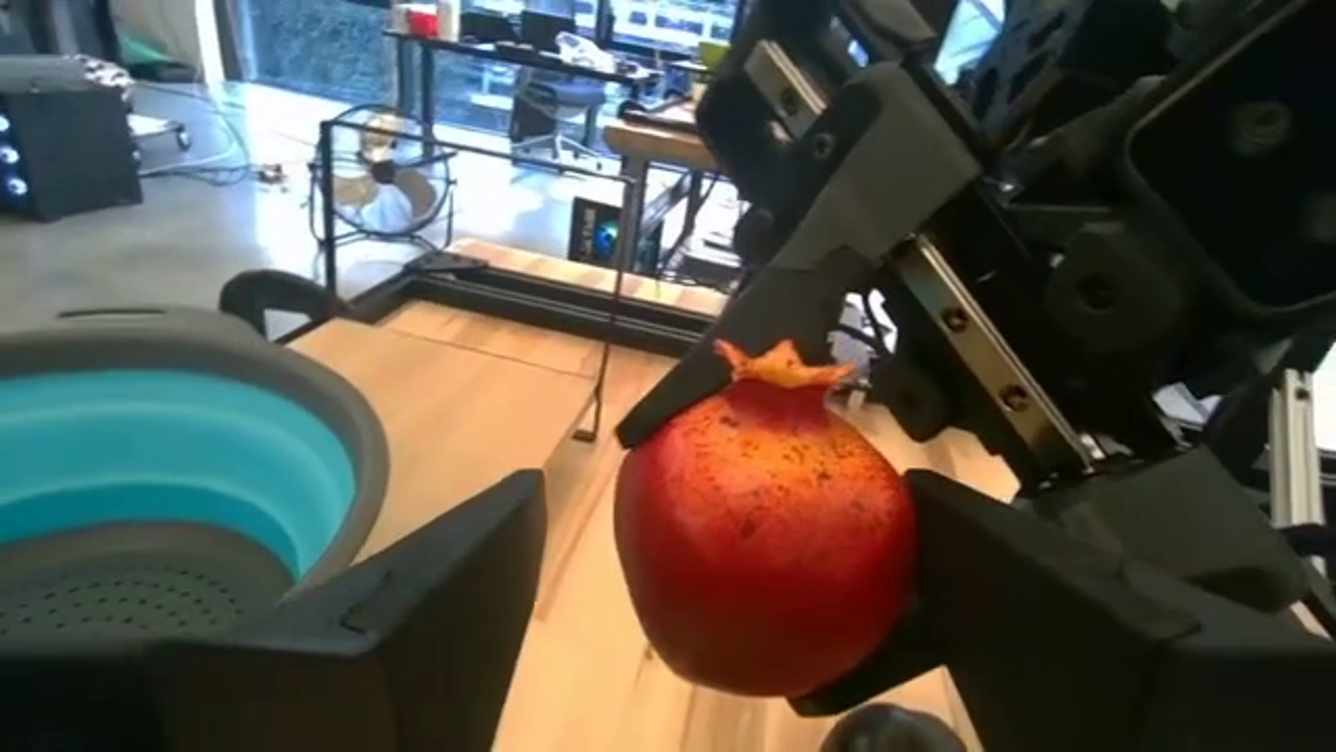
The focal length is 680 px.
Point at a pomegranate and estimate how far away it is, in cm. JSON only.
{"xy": [762, 535], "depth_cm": 8.8}
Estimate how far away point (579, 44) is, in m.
3.456
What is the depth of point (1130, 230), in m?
0.125
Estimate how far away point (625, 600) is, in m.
0.350
